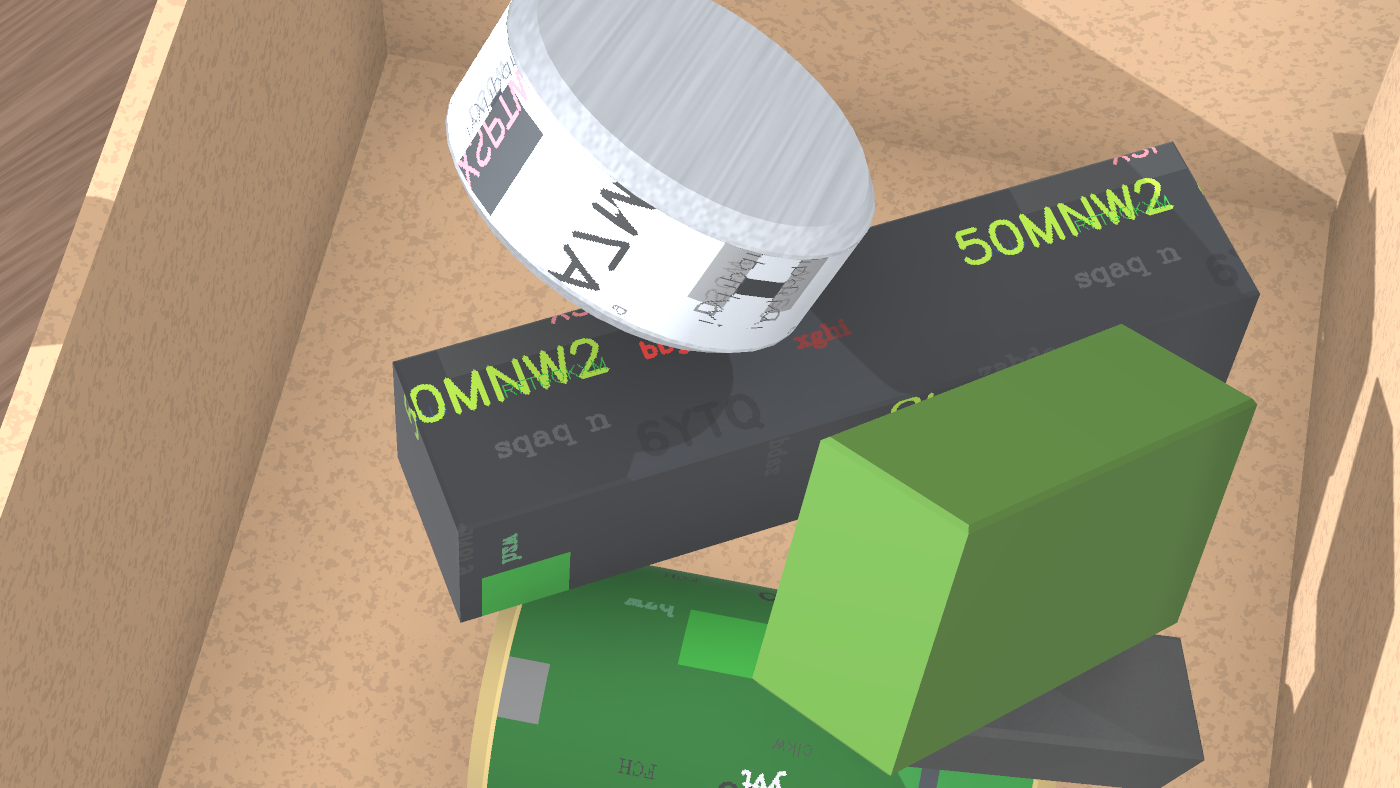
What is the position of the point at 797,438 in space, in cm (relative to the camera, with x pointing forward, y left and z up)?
(61.1, -2.0, -0.9)

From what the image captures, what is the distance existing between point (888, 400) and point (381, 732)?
0.501 feet

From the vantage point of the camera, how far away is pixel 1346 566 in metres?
0.62

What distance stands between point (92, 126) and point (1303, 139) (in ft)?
1.01

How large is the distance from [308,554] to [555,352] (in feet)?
0.39

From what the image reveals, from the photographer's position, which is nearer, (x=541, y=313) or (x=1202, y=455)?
(x=1202, y=455)

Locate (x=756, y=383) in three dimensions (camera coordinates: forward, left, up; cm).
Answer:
(61.3, -1.2, 0.2)

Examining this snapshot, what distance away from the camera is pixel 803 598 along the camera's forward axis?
538 millimetres

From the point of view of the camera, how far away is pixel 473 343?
0.61 m

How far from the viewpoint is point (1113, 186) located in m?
0.65

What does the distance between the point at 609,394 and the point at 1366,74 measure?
0.22 meters

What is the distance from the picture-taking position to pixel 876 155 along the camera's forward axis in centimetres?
76.7

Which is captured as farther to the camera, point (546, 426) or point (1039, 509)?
point (546, 426)

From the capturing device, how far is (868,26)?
72.9cm

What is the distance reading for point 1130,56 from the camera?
28.31 inches

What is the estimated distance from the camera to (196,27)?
58.9 centimetres

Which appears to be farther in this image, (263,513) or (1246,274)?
(263,513)
